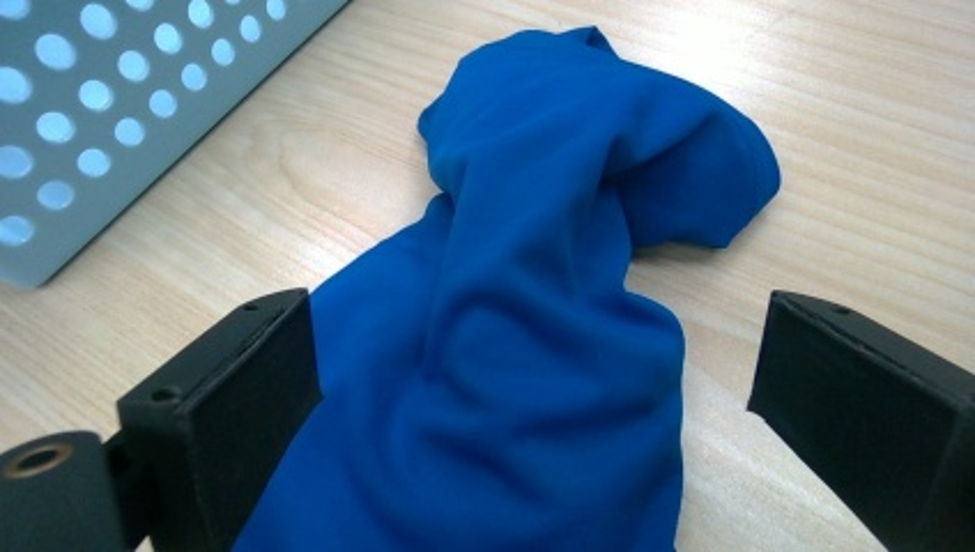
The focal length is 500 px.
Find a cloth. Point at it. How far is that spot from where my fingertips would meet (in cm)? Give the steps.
Where the fingertips would meet: at (526, 305), depth ≈ 11.2 cm
Cloth: at (488, 438), depth ≈ 10.4 cm
Forward = object depth - fingertip depth = 10.4 - 11.2 = -0.8 cm
Right of the fingertips ≈ -0.8 cm
Down from the fingertips ≈ 2.7 cm
Total distance = √(forward² + right² + down²) = √((-0.8)² + (-0.8)² + 2.7²) = 2.9 cm
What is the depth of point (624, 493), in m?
0.108
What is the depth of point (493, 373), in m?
0.109
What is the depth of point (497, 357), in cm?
10.9
